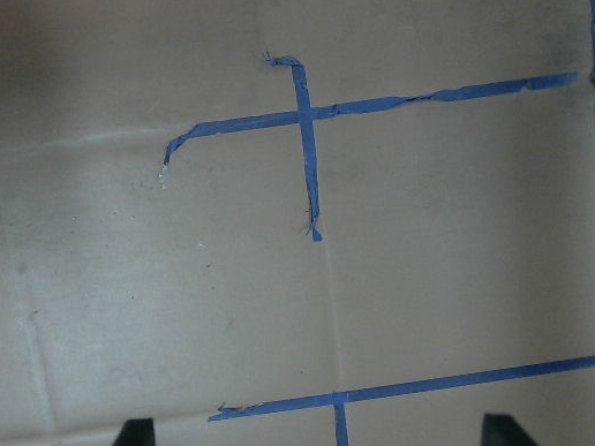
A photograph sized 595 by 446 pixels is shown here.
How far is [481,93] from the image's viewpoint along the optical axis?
1.432 ft

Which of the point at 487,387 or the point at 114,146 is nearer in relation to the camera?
the point at 114,146

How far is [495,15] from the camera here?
429mm

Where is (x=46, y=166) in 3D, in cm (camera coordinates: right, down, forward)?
(-19.9, -4.5, 41.9)

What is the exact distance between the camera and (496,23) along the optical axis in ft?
1.410

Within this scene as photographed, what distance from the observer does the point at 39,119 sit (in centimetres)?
41.4

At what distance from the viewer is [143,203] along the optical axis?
429mm

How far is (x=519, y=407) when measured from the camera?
0.475 m

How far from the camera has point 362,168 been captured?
438 mm

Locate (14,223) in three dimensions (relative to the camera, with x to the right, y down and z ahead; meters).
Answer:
(-0.228, 0.000, 0.423)

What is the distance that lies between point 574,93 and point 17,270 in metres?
0.473

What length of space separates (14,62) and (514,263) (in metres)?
0.433

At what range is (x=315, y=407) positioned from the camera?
46.2cm

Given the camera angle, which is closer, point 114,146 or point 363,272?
point 114,146

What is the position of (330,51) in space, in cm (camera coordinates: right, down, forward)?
(2.5, -13.4, 42.3)

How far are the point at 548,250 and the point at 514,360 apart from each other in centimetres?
9.9

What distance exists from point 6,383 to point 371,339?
31.2 cm

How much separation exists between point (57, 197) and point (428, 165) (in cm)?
30.0

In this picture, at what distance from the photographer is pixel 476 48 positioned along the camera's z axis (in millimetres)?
431

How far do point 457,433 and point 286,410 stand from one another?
15.3 centimetres
